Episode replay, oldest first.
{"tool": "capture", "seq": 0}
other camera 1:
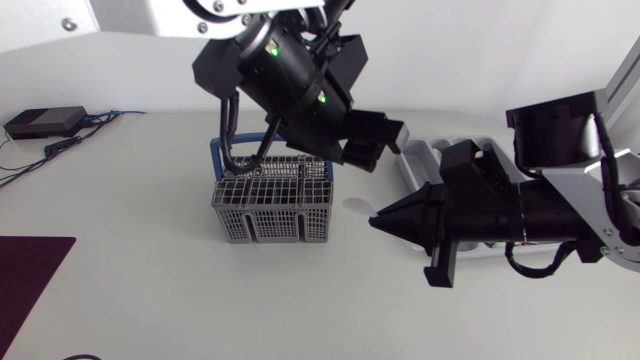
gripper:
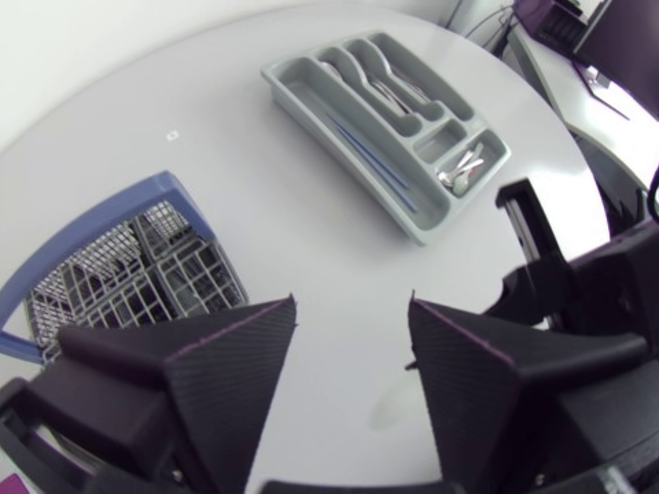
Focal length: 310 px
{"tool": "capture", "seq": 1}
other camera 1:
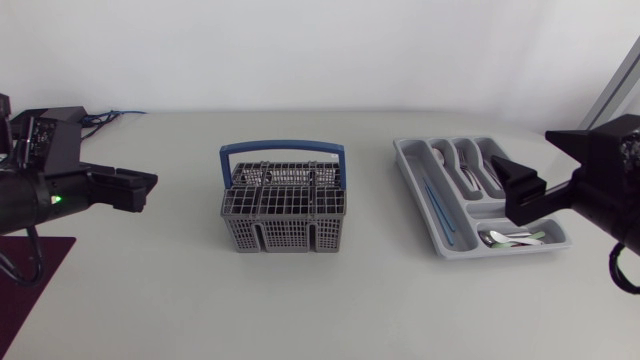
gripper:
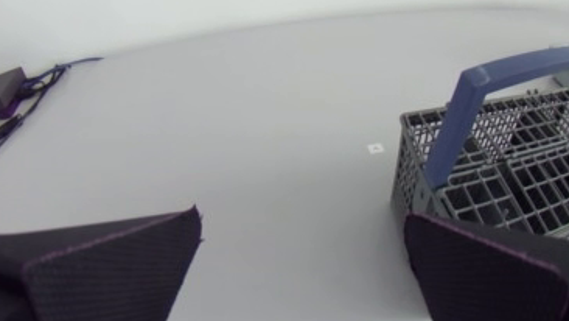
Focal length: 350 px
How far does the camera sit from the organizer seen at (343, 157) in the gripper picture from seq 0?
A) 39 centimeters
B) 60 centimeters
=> A
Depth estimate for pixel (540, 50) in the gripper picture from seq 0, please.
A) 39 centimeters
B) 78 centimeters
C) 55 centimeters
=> B
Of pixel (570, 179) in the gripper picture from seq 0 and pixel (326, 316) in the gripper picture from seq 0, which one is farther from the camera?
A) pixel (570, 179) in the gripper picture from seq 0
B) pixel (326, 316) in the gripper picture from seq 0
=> A
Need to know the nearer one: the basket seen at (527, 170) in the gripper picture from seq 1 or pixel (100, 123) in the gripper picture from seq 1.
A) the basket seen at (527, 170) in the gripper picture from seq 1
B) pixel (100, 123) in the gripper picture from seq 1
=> A
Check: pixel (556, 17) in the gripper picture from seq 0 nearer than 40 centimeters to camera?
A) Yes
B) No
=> B
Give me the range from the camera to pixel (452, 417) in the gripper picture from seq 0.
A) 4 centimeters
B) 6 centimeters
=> B
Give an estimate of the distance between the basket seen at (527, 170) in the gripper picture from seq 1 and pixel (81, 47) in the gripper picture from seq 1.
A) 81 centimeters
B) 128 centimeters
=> A
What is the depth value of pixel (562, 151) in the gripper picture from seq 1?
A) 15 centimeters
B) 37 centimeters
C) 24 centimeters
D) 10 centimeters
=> C
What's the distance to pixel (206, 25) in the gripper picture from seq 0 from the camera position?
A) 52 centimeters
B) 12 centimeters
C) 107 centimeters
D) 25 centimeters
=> A
